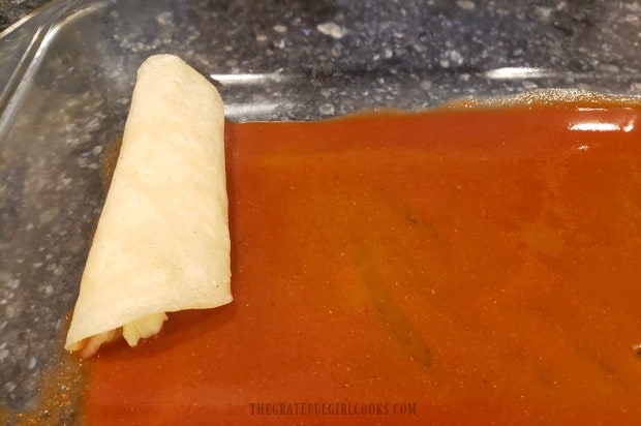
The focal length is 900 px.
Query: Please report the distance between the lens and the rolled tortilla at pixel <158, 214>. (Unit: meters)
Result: Roughly 0.411 m
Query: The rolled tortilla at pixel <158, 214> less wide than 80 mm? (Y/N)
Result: Y
